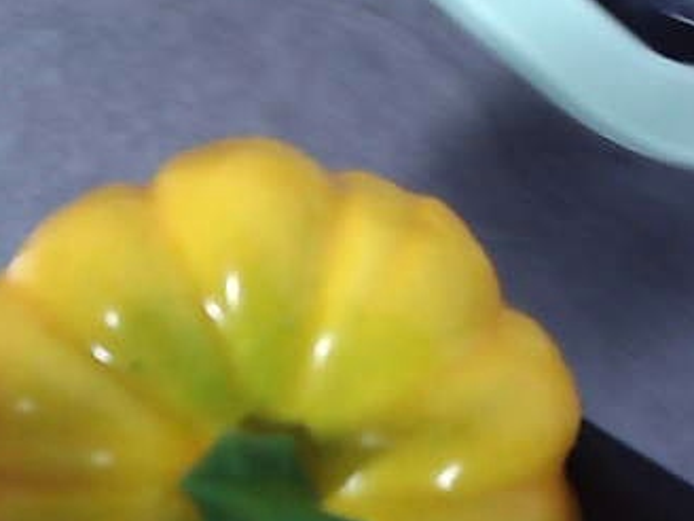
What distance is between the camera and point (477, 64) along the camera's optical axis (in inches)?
10.46

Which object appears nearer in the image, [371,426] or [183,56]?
[371,426]

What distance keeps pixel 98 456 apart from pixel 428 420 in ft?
0.107

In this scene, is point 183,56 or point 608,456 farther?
point 183,56

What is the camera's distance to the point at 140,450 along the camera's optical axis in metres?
0.092

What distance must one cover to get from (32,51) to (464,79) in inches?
4.88

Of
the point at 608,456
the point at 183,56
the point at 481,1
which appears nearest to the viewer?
the point at 608,456

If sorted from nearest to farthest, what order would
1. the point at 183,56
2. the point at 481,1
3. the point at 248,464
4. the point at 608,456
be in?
1. the point at 248,464
2. the point at 608,456
3. the point at 481,1
4. the point at 183,56

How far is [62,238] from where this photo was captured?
0.098 meters

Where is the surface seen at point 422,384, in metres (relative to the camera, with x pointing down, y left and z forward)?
(0.012, -0.007, 0.098)

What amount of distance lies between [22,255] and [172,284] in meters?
0.019

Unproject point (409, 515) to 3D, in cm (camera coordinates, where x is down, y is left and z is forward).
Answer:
(2.5, -0.6, 9.6)

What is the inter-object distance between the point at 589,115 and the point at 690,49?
0.024m

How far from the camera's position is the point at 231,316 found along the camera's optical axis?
0.095 meters

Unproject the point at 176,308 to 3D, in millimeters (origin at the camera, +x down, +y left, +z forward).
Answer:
(5, 17, 94)

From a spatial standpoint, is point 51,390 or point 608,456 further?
point 608,456

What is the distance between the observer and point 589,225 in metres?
0.270

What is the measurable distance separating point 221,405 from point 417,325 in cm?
2.2

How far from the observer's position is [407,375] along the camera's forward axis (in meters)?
0.098

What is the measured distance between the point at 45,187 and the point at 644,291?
0.171m

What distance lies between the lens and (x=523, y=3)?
21.0 cm

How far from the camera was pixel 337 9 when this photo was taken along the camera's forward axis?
0.265 m

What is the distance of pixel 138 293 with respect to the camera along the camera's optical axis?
9.4 centimetres
